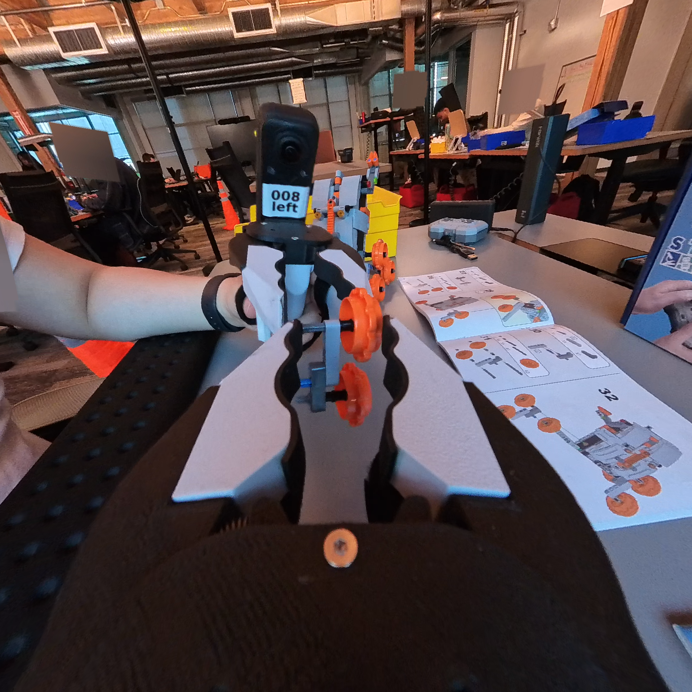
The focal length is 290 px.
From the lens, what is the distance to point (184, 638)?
0.134 ft

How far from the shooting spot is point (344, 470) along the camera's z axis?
198 millimetres

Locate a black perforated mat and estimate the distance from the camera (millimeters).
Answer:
(93, 412), 252 millimeters

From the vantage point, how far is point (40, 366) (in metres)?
1.822

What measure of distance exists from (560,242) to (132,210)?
11.695 feet

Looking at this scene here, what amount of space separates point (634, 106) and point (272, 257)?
280.1 cm

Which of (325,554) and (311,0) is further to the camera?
(311,0)

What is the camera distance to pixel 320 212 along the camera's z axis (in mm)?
371

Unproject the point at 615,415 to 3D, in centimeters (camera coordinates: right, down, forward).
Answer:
(19.0, 4.9, 20.5)

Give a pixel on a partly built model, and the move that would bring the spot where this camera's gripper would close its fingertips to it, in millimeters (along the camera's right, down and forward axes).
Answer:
(348, 224), offset (5, -141, 216)

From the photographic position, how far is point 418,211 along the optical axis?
4.104m

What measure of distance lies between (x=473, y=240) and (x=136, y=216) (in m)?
3.467

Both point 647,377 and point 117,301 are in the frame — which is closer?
point 647,377

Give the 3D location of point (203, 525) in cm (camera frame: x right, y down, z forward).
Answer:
(-2.8, 3.5, 5.7)

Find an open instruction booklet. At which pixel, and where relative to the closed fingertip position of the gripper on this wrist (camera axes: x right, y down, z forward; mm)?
[524, 374], offset (153, 37, 92)

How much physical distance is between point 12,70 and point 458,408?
846.0 centimetres

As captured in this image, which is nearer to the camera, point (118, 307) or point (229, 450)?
point (229, 450)

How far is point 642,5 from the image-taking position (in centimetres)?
217.3

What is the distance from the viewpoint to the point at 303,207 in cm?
26.1

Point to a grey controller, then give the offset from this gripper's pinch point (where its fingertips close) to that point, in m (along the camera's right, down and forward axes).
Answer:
[457,228], offset (0.207, -0.204, 0.384)

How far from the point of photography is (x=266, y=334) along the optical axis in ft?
0.594
